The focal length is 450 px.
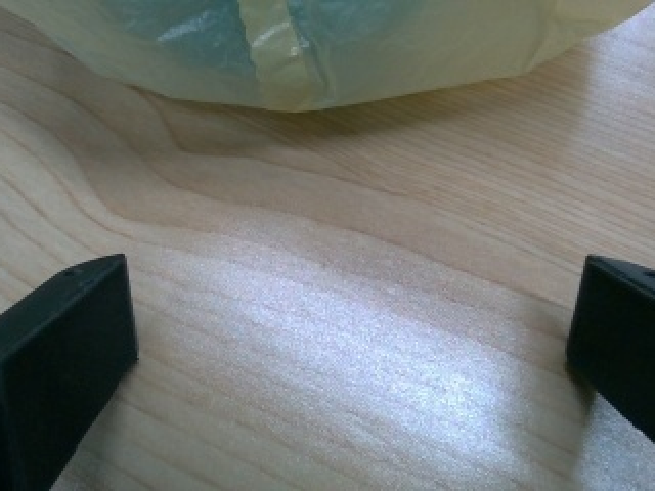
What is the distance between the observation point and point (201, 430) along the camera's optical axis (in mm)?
92

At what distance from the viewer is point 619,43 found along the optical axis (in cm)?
14.7

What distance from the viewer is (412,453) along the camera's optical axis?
0.303 feet

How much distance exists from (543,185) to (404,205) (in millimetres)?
39

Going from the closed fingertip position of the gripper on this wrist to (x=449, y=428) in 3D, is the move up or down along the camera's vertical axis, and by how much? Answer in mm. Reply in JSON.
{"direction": "down", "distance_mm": 30}

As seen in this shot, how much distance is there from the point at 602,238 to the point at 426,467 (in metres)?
0.074

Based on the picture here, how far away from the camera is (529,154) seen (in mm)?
127

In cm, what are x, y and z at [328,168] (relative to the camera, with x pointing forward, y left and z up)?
(12.2, 0.0, 2.1)

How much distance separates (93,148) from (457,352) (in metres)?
0.111

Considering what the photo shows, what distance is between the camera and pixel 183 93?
0.401 feet

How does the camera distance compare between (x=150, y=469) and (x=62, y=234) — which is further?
(x=62, y=234)

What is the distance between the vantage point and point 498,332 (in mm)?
104

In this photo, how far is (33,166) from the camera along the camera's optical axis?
119 mm

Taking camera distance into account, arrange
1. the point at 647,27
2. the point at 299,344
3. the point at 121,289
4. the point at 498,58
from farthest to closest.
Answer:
the point at 647,27, the point at 498,58, the point at 299,344, the point at 121,289

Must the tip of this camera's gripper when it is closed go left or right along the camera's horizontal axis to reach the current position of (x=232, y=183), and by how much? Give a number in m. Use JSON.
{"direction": "left", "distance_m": 0.030}

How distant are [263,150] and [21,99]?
0.077m

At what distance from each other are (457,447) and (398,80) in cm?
9.1

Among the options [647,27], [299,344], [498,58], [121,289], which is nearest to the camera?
[121,289]

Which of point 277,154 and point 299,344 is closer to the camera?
point 299,344

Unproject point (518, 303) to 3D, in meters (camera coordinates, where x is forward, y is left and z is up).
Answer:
(0.108, -0.046, -0.014)

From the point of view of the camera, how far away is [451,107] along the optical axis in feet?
0.438

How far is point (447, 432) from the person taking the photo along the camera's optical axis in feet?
0.310

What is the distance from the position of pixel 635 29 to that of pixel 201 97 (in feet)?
0.469

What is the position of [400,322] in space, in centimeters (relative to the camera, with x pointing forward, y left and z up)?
(10.4, -1.7, -1.8)

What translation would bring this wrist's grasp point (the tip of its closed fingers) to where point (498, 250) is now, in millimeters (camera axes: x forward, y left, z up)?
(1, -39, 7)

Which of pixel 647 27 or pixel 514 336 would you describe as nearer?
pixel 514 336

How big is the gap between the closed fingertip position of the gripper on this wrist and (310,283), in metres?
0.010
